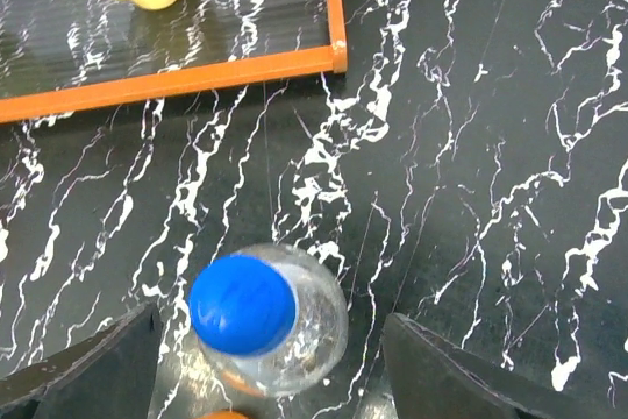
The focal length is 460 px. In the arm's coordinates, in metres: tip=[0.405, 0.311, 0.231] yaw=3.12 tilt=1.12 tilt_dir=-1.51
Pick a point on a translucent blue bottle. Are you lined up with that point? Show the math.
Translucent blue bottle: at (269, 309)
Going straight down, the gripper lands at: (266, 323)
Error right in the image: about 0.005 m
Error up in the image: about 0.002 m
Image right, in the arm's axes = (cos(yaw), sin(yaw)) = (cos(3.12), sin(3.12)) = (-1.000, 0.022)
Image up, in the arm's axes = (-sin(yaw), cos(yaw)) = (-0.022, -1.000)
Move = error right * image right + error up * image up = 0.005 * (-1.000, 0.022) + 0.002 * (-0.022, -1.000) = (-0.005, -0.002) m
Target = tip + move = (0.405, 0.311) + (-0.005, -0.002) = (0.400, 0.309) m
Length of the move = sqrt((-0.005)^2 + (-0.002)^2) = 0.005 m
Lined up (within 0.02 m)? 0.005 < 0.02, so yes
